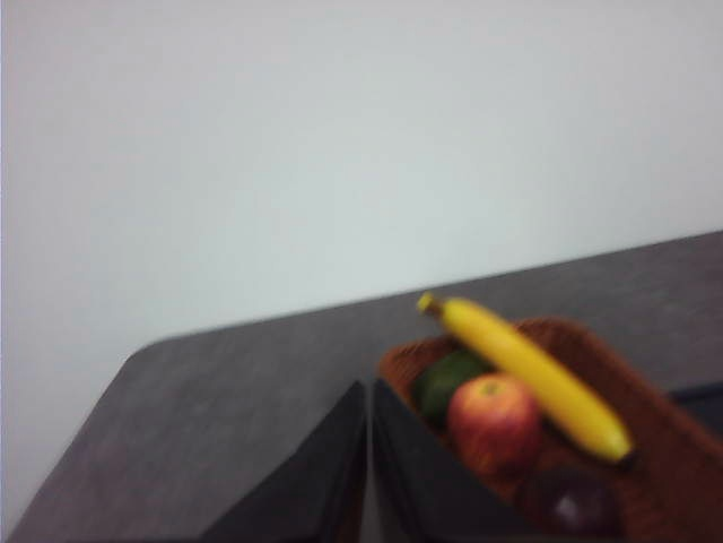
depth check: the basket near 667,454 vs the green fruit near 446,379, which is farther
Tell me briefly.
It's the green fruit.
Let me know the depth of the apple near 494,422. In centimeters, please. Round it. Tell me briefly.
Around 36 centimetres.
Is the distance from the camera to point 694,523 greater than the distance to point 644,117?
no
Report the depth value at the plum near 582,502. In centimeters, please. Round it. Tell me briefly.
Maybe 29 centimetres.
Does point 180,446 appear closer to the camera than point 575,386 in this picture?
no
